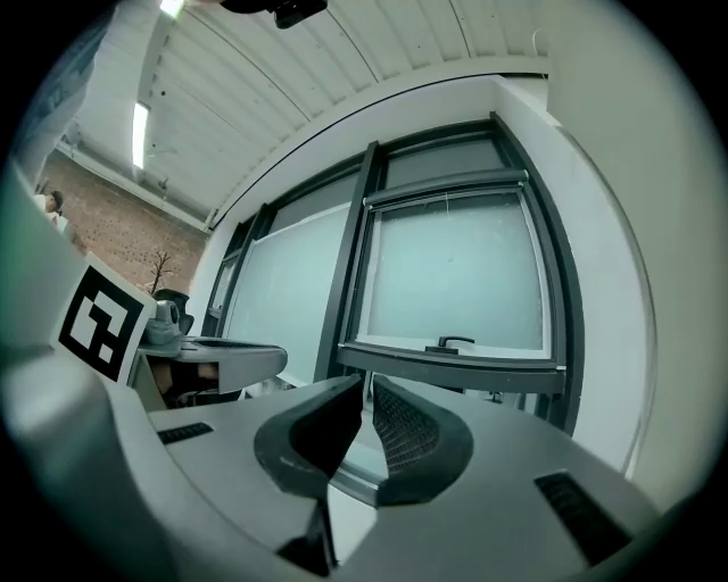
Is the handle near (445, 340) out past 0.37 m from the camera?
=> yes
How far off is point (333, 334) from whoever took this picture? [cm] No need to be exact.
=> 72 cm
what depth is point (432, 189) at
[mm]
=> 724 mm
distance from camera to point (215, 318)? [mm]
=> 1953 mm
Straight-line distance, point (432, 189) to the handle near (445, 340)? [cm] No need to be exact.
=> 68 cm
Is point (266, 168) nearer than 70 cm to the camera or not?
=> no
